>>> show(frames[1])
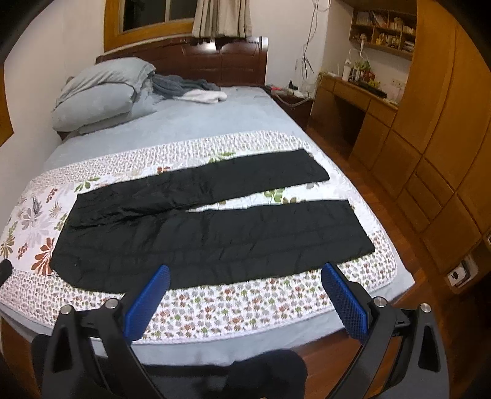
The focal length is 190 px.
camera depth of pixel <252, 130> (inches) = 35.5
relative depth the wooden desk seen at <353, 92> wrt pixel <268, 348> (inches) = 42.0
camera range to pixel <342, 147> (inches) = 75.5
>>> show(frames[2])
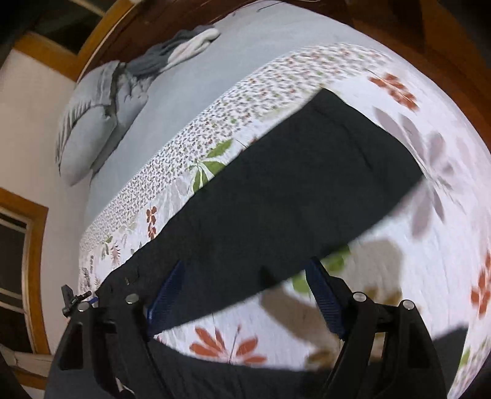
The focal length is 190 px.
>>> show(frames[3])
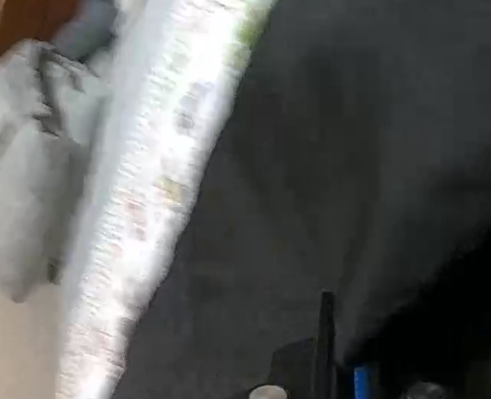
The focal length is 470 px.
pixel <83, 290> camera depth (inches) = 41.9
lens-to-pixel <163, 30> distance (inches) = 30.2
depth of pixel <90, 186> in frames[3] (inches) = 48.7
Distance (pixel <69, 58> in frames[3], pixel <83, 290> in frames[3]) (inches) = 34.0
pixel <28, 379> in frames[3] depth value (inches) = 72.8
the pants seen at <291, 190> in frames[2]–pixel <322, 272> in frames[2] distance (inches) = 5.9
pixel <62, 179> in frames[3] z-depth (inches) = 52.1
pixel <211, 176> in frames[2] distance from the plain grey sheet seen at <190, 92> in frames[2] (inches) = 15.6
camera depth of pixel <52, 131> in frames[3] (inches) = 49.6
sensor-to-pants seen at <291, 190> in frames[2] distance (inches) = 9.0
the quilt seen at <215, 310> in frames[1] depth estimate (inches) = 13.7
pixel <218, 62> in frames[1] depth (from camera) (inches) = 55.8
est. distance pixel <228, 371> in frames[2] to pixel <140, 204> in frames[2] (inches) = 19.3
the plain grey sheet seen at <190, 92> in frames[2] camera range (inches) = 20.5
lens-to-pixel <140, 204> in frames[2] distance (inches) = 19.9
